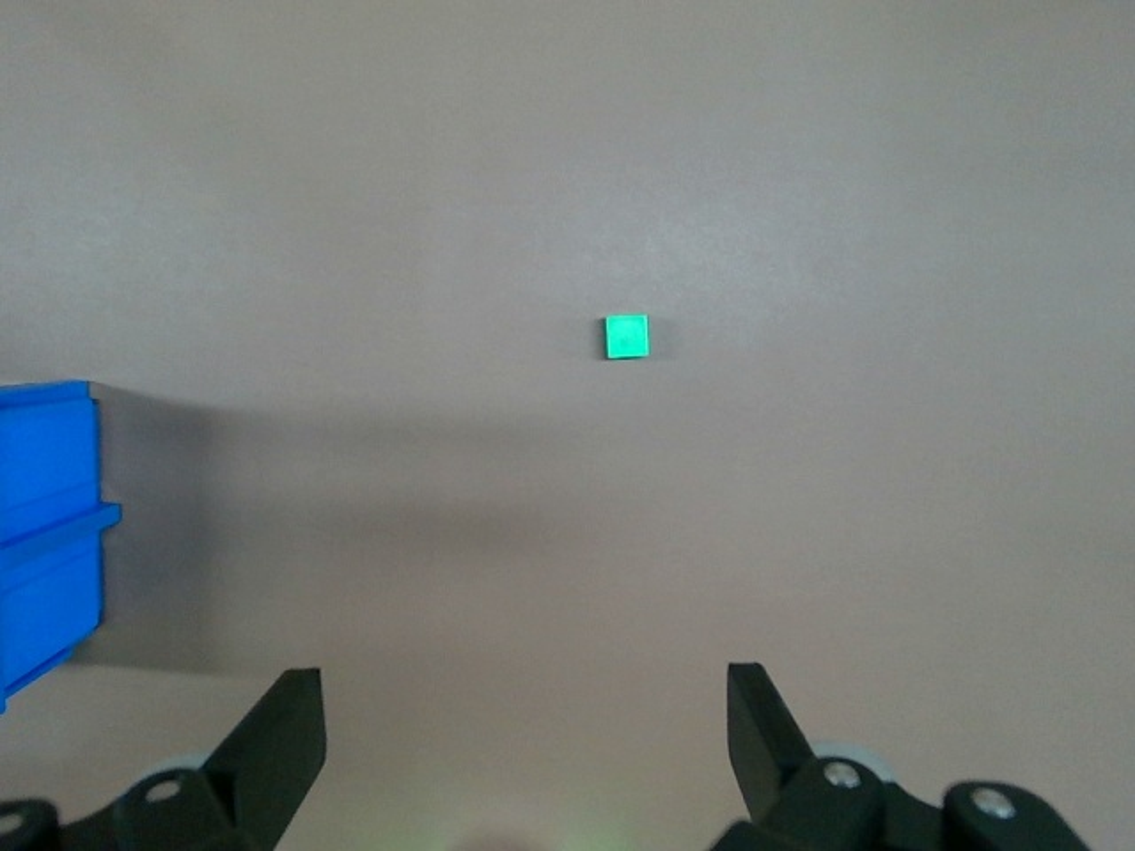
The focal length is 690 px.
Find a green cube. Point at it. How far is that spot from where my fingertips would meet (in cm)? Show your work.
Where the fingertips would meet: at (526, 678), depth ≈ 16.4 cm
Green cube: at (625, 335), depth ≈ 59.2 cm
Forward = object depth - fingertip depth = 59.2 - 16.4 = 42.8 cm
Right of the fingertips ≈ 5.6 cm
Down from the fingertips ≈ -13.9 cm
Straight-line distance = sqrt(forward^2 + right^2 + down^2) = sqrt(42.8^2 + 5.6^2 + (-13.9)^2) = 45.3 cm
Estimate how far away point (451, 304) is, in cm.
62.1
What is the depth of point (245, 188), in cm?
60.8
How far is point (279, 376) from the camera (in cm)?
63.3
